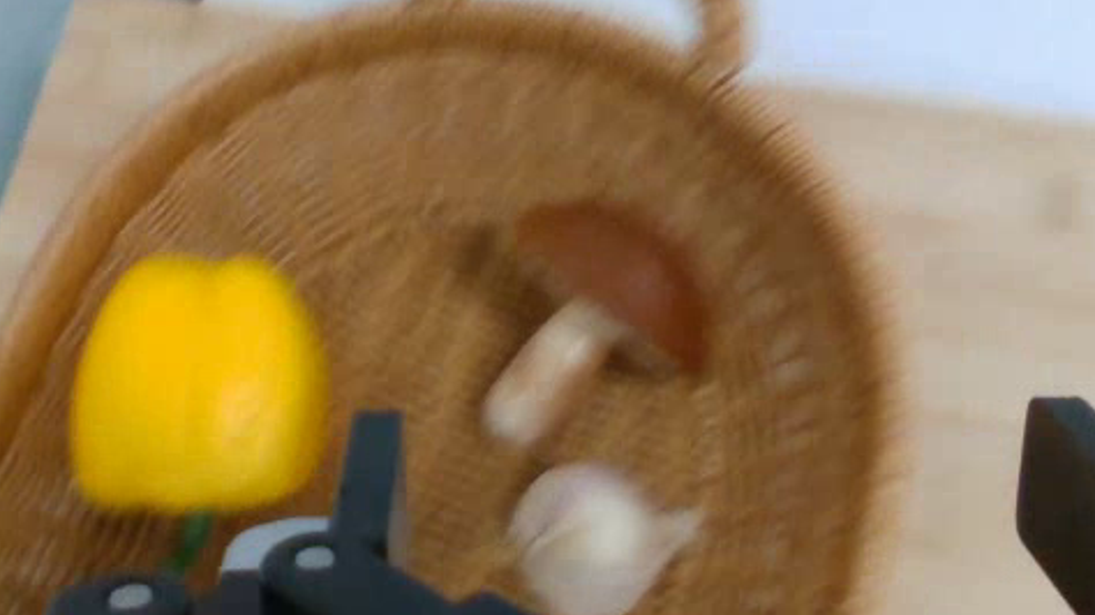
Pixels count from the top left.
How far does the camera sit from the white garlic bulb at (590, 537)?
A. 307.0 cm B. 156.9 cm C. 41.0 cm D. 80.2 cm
C. 41.0 cm
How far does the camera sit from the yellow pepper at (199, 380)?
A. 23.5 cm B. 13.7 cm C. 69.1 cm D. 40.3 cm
D. 40.3 cm
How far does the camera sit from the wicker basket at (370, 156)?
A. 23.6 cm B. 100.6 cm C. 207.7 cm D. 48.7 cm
D. 48.7 cm
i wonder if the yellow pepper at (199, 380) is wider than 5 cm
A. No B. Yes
B. Yes
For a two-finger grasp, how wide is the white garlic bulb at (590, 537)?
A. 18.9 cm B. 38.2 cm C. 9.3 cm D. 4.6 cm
D. 4.6 cm
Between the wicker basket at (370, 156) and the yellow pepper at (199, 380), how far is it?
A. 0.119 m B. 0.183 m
A. 0.119 m
